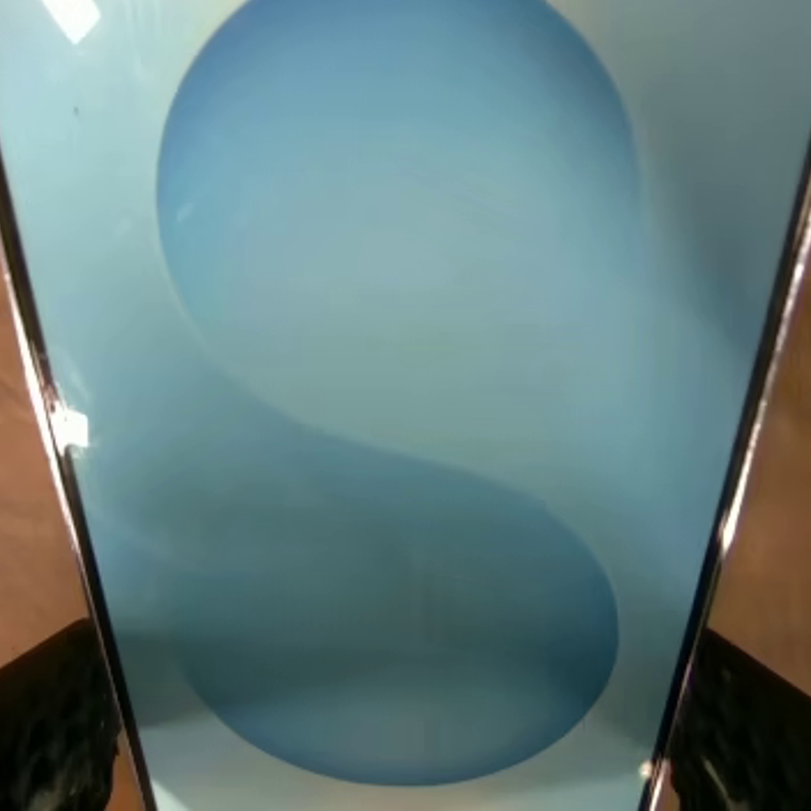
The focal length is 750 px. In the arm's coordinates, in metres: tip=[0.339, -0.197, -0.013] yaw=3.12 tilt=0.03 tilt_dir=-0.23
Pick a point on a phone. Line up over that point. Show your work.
Phone: pixel (406, 213)
Spot straight below the gripper: (393, 662)
Gap right in the picture ~ 0.001 m
Gap up in the picture ~ 0.058 m
Picture right, in the arm's axes = (cos(yaw), sin(yaw)) = (cos(3.12), sin(3.12)) = (-1.000, 0.022)
Picture up, in the arm's axes = (-sin(yaw), cos(yaw)) = (-0.022, -1.000)
Move = gap right * picture right + gap up * picture up = 0.001 * (-1.000, 0.022) + 0.058 * (-0.022, -1.000) = (-0.002, -0.058) m
New position = tip + move = (0.339, -0.197) + (-0.002, -0.058) = (0.337, -0.255) m
Length of the move = sqrt((-0.002)**2 + (-0.058)**2) = 0.058 m
Already lined up (within 0.02 m)? 0.058 >= 0.02, so no
